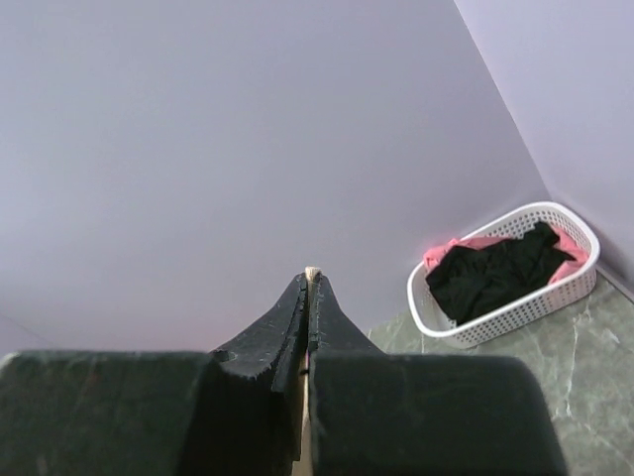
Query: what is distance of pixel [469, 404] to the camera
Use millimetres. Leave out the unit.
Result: 31
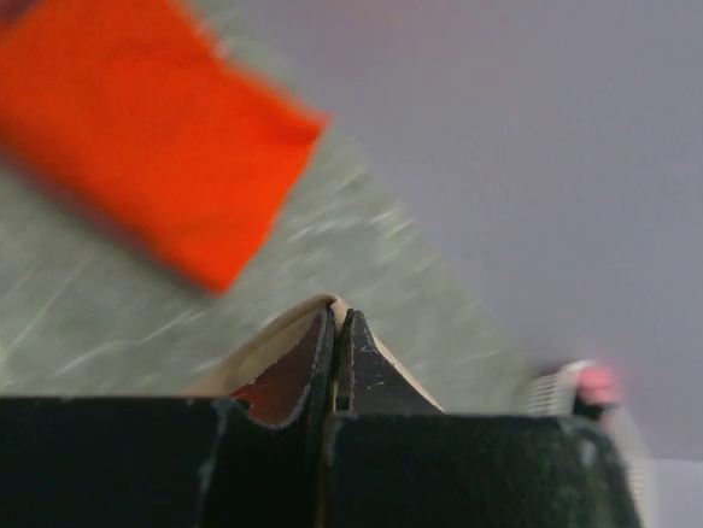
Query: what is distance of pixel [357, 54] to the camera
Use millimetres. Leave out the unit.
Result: 514
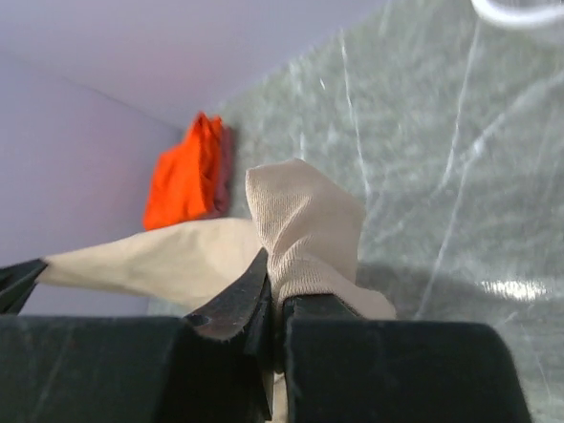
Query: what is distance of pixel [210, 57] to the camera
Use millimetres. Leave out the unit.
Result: 720
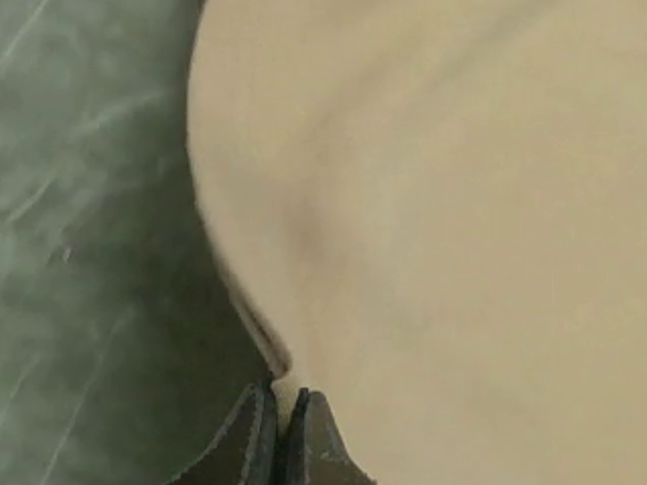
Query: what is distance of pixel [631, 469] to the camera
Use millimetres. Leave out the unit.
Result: 413
